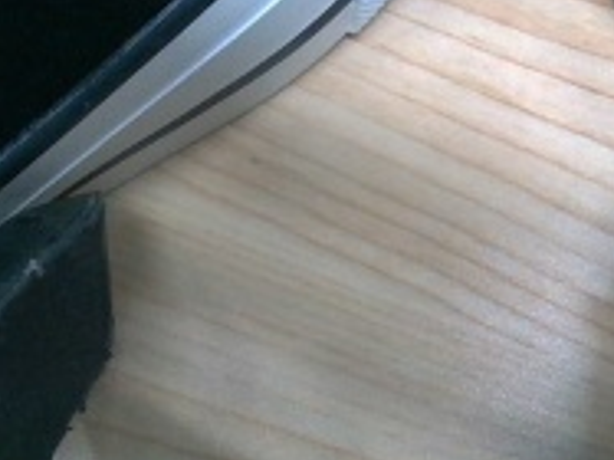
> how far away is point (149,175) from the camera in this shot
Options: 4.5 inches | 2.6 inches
4.5 inches
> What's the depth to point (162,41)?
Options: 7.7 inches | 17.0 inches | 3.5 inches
3.5 inches
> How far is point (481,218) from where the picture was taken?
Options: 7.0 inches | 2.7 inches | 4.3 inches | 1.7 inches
4.3 inches
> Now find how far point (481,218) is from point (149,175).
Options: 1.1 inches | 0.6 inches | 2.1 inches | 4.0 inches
2.1 inches
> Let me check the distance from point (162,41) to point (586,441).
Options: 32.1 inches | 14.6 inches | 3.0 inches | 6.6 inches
3.0 inches
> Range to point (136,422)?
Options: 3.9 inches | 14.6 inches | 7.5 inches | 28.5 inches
3.9 inches
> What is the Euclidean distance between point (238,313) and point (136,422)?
0.8 inches
